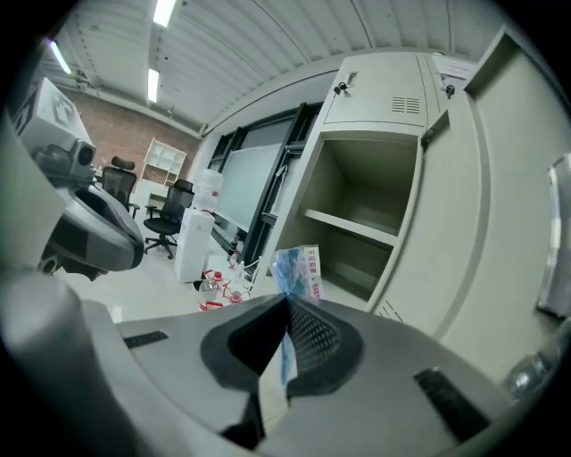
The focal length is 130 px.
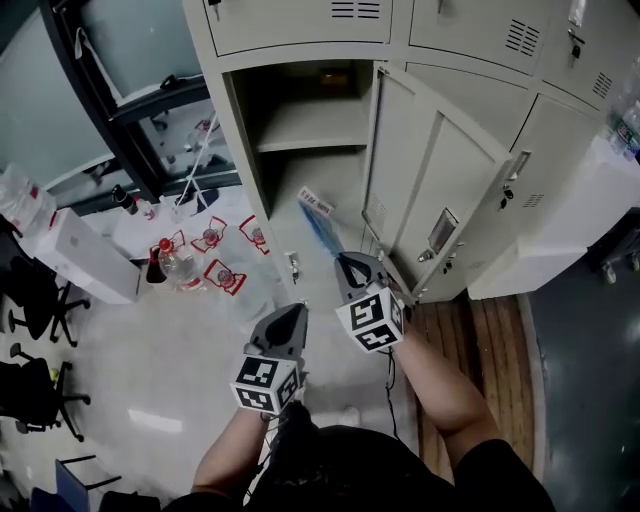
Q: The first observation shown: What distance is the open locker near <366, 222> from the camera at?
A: 0.59 m
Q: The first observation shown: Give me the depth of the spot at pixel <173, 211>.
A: 1.86 m
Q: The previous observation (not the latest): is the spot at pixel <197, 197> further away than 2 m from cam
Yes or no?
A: no
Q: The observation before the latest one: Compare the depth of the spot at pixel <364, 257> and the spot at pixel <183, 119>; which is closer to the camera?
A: the spot at pixel <364, 257>
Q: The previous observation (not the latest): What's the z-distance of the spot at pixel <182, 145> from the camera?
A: 3.06 m
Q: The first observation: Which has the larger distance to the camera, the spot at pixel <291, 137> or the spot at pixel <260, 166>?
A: the spot at pixel <260, 166>
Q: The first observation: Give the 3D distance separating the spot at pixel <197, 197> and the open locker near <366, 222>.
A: 1.58 m
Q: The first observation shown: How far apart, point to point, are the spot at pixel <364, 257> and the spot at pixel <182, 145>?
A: 5.06 m
